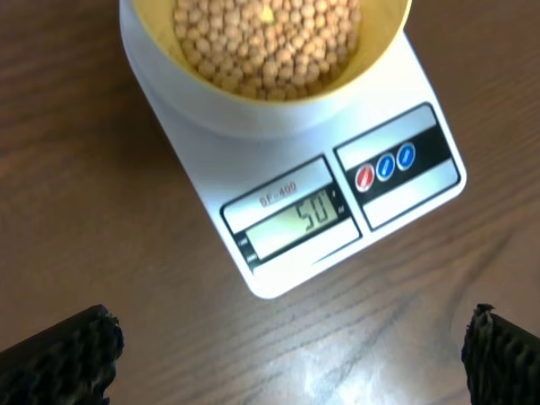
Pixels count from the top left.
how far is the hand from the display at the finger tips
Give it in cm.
12.0
